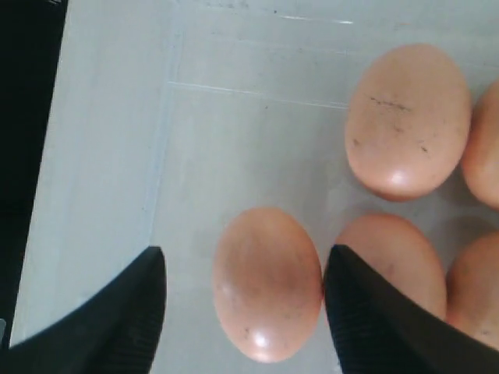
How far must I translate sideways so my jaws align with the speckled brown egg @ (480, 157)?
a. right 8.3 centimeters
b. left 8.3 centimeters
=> a
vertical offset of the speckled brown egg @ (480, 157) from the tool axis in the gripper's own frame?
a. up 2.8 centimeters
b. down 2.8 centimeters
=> a
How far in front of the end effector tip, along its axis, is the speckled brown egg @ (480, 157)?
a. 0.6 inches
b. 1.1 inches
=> b
